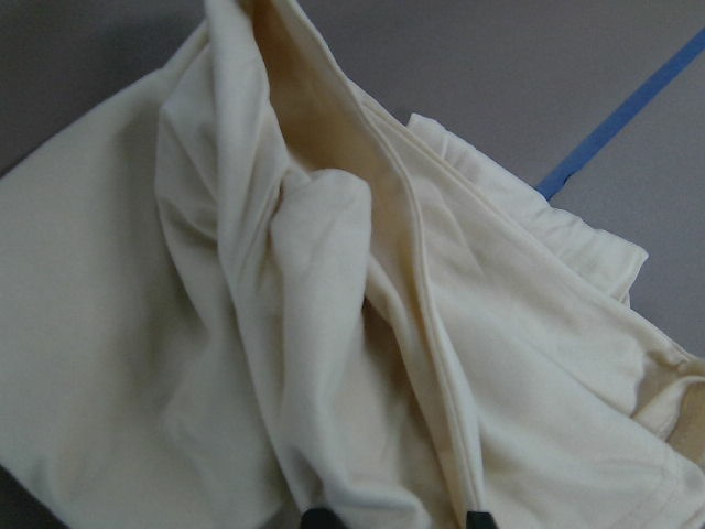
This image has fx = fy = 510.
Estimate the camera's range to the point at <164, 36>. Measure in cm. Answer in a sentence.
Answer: The estimated depth of the point at <164, 36> from the camera is 21.0 centimeters.
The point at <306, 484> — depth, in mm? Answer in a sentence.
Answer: The z-distance from the camera to the point at <306, 484> is 146 millimeters.
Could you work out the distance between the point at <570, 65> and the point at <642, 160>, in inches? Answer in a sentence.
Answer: From the point at <570, 65> to the point at <642, 160> it is 2.6 inches.
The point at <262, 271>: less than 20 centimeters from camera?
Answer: Yes
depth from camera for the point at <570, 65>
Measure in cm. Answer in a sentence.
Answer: The point at <570, 65> is at a depth of 27.6 centimeters.
